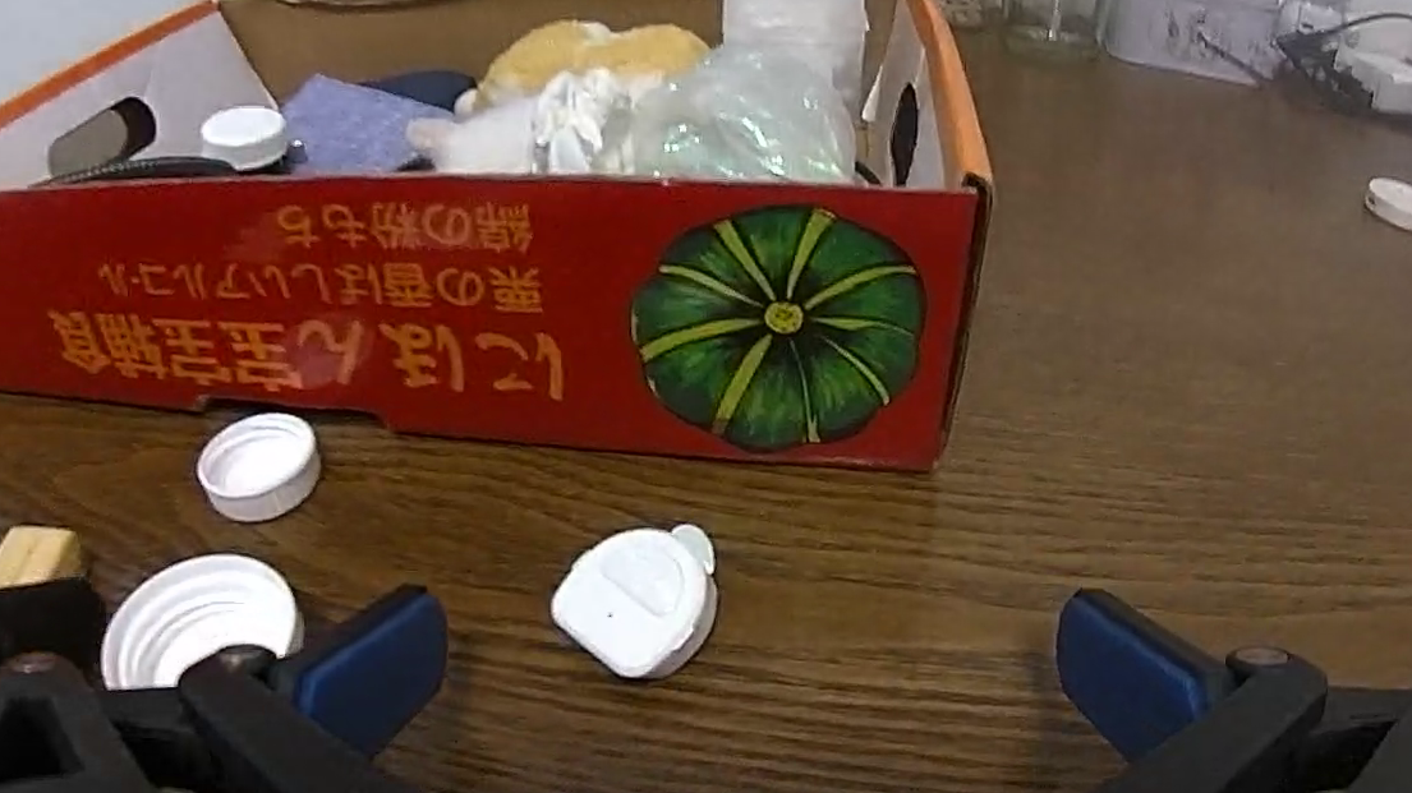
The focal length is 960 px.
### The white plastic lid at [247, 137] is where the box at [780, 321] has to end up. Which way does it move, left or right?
left

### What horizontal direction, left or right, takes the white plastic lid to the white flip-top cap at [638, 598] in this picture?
right

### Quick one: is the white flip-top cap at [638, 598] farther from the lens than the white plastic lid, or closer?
closer

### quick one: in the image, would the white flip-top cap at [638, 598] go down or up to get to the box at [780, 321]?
up

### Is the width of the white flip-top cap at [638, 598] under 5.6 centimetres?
yes

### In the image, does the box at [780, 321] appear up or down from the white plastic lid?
down

